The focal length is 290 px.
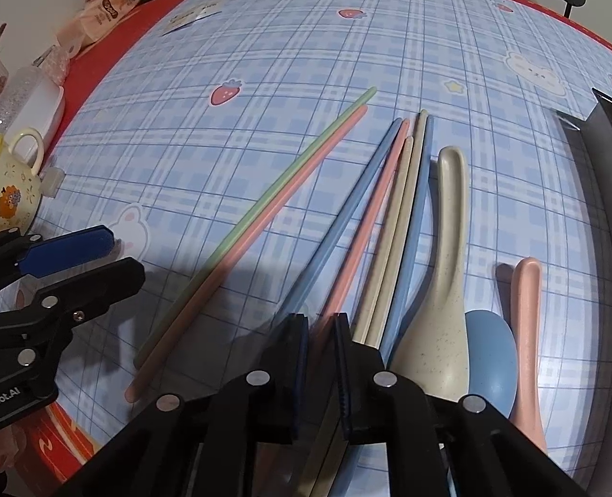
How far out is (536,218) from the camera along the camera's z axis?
128 millimetres

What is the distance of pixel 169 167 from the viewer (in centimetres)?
18.2

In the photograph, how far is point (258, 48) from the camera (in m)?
0.219

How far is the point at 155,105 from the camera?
0.705 feet

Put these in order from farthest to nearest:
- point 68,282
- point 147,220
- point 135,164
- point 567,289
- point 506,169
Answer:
point 135,164 → point 147,220 → point 506,169 → point 567,289 → point 68,282

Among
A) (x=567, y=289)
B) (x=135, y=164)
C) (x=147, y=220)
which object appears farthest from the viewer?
(x=135, y=164)

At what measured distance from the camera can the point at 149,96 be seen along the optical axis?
0.224m

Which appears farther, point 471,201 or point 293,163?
point 293,163

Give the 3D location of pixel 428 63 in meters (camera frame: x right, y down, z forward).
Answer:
(0.094, -0.145, 0.182)

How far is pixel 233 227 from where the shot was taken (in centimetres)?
15.6

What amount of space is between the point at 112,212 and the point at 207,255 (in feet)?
0.316

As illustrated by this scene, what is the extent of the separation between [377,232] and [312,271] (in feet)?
0.121

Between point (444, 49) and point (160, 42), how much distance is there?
1.087 ft

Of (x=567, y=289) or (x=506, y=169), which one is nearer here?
(x=567, y=289)

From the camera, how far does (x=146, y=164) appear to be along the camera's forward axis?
0.618 ft

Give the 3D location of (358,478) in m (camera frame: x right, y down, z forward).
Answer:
(0.022, 0.105, 0.102)

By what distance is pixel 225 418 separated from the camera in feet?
0.205

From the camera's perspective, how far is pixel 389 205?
0.145 metres

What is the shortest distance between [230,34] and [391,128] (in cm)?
21.6

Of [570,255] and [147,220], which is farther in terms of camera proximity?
[147,220]

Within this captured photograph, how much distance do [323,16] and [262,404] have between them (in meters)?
0.319

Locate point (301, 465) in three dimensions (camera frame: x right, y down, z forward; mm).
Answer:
(-3, 100, 109)

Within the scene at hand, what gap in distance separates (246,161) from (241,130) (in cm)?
2.8
